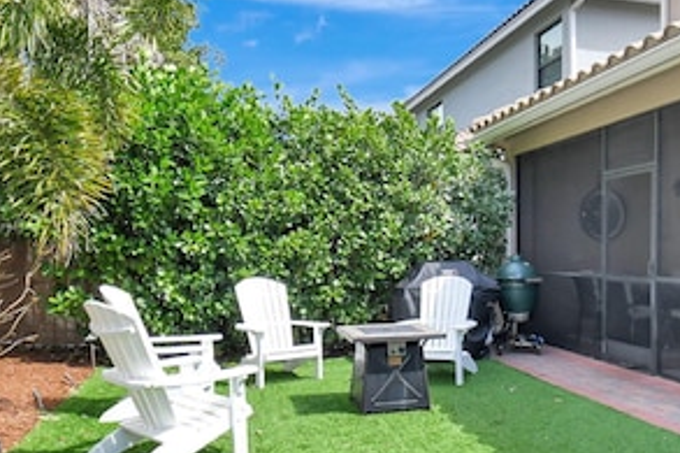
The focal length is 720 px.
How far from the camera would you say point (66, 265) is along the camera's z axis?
323 inches

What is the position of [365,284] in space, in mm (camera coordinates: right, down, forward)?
(358, 741, 9015)

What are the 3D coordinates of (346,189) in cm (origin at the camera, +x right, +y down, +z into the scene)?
(13, -44, 890)

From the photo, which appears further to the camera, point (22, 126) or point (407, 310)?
point (407, 310)

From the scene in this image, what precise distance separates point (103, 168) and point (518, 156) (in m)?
5.57

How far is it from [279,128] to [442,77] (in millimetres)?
9878

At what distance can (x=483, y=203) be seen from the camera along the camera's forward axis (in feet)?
31.8

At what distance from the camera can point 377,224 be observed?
8.95m

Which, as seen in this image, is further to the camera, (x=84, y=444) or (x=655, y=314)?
(x=655, y=314)

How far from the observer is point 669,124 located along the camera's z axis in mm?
6664

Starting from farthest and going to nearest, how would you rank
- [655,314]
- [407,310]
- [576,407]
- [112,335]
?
[407,310], [655,314], [576,407], [112,335]

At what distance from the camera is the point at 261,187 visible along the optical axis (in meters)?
8.57

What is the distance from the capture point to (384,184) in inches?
359

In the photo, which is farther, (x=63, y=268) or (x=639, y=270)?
(x=63, y=268)

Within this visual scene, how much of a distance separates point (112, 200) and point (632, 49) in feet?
18.4

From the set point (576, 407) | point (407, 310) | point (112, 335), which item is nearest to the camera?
point (112, 335)

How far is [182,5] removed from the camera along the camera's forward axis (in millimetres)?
8453

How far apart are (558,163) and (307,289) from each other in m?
3.57

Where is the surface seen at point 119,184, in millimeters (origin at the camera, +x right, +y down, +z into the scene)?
(-2300, -423, 8149)

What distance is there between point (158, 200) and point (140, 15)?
2.03 m

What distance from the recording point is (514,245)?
10108 millimetres

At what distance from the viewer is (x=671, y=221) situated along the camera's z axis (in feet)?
21.5

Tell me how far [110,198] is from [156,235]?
0.62m
